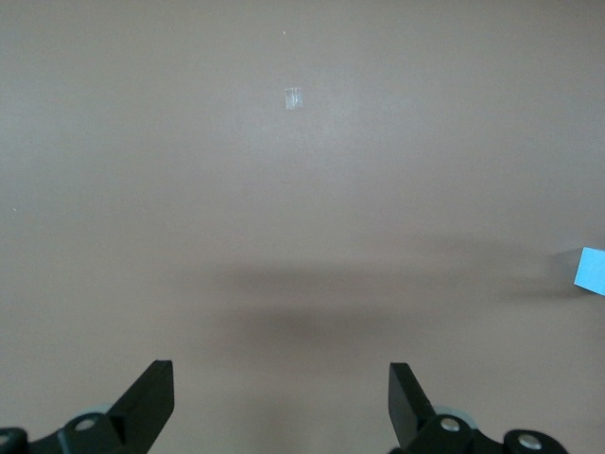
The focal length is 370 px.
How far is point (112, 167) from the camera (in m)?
0.569
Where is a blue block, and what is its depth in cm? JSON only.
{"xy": [591, 269], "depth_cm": 54.2}
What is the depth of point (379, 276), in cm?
57.4
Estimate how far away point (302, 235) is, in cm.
57.1
